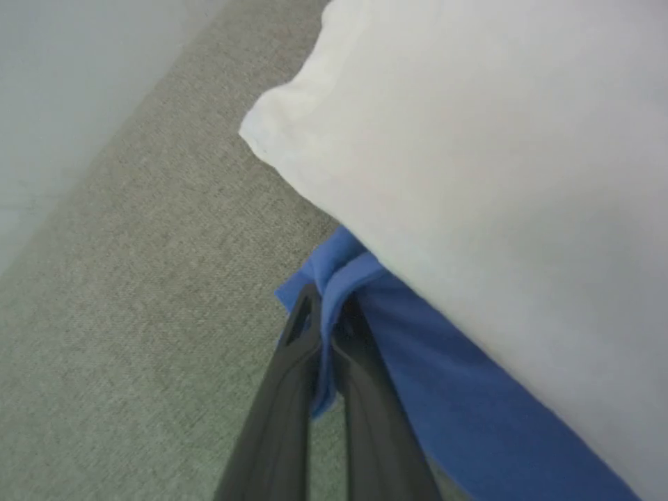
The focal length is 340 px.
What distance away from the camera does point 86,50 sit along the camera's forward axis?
239mm

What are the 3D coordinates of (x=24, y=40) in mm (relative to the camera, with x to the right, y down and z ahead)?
(-204, -138, 212)

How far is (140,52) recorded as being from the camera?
264 millimetres

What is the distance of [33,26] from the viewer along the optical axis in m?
0.210

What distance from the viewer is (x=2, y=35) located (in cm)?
20.2

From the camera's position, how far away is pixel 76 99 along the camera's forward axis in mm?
259

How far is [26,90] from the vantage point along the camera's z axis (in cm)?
23.3

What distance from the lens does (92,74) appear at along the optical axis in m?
0.254

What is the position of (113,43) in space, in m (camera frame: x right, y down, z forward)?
(-0.165, -0.155, 0.247)

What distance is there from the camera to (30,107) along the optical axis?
0.798 ft

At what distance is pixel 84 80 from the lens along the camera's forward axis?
253 mm
